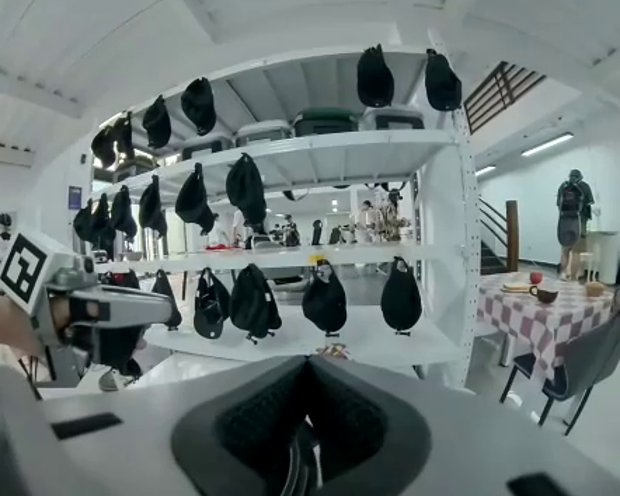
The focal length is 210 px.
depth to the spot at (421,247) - 688mm
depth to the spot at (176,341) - 851mm
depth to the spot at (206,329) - 783mm
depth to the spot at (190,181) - 757mm
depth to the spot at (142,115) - 887mm
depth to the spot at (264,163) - 867mm
